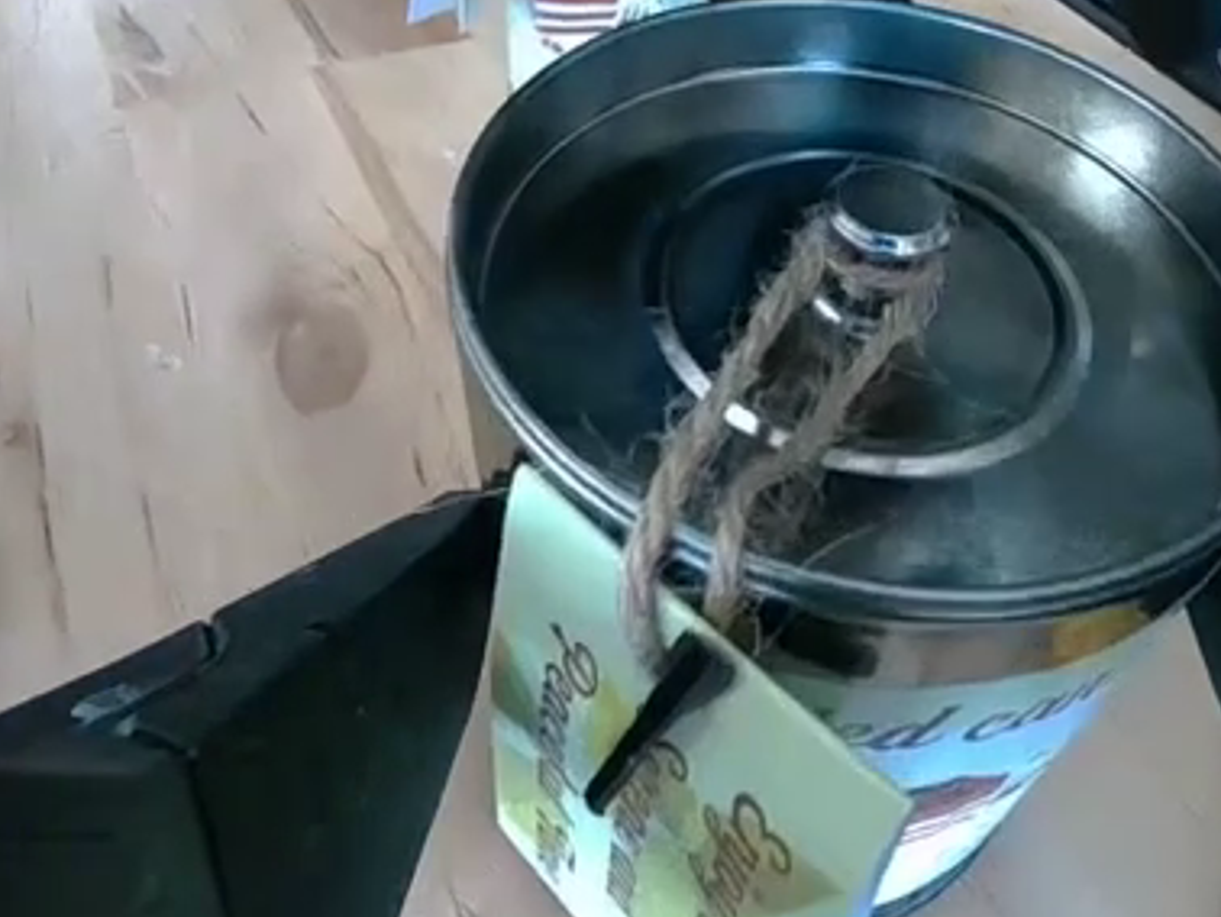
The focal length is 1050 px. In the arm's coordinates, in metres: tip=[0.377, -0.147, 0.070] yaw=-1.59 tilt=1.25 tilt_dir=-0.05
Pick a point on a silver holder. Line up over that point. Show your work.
Silver holder: pixel (889, 405)
Spot straight below the gripper: (846, 563)
Offset right in the picture: about 0.000 m
Offset up in the picture: about -0.004 m
Picture right, in the arm's axes = (cos(yaw), sin(yaw)) = (cos(-1.59), sin(-1.59)) = (-0.019, -1.000)
Picture up, in the arm's axes = (-sin(yaw), cos(yaw)) = (1.000, -0.019)
Move = offset right * picture right + offset up * picture up = 0.000 * (-0.019, -1.000) + (-0.004) * (1.000, -0.019) = (-0.004, 0.000) m
Goal = tip + move = (0.377, -0.147) + (-0.004, 0.000) = (0.373, -0.147) m
Distance to move = sqrt((-0.004)^2 + 0.000^2) = 0.004 m
Already lined up (within 0.02 m)? 0.004 < 0.02, so yes
